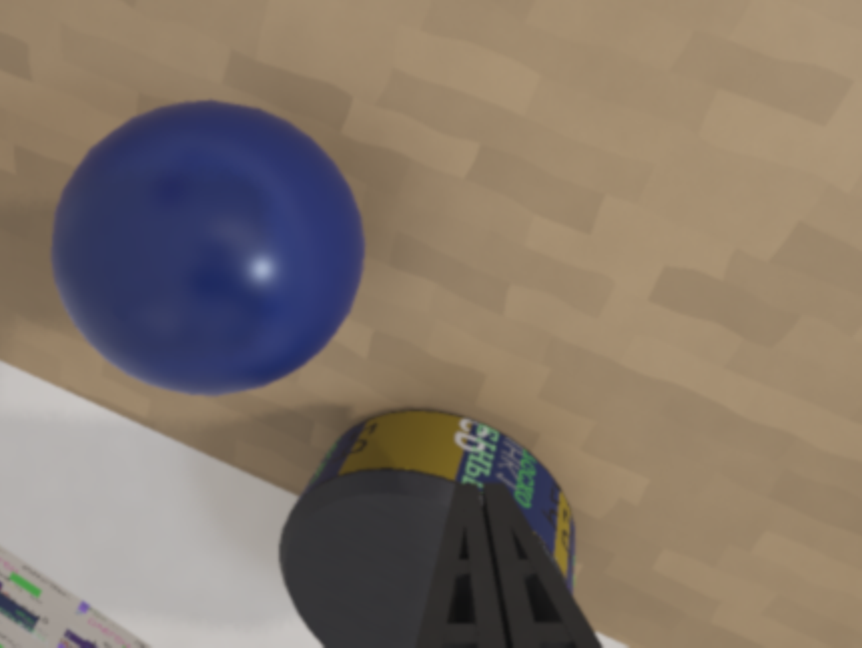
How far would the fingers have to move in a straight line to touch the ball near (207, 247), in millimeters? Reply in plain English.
The ball near (207, 247) lies roughly 70 millimeters from the fingertips.
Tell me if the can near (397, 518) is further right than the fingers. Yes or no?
No.
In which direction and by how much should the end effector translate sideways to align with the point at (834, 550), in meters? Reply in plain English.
I need to move sideways to line up with the point at (834, 550), and the move is 0.105 meters to the right.
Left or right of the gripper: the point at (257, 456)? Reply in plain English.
The point at (257, 456) is positioned to the gripper's left.
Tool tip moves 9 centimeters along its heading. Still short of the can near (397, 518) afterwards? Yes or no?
No.
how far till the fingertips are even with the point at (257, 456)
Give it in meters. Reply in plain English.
The approach depth from the fingertips to the point at (257, 456) is about 0.099 meters.
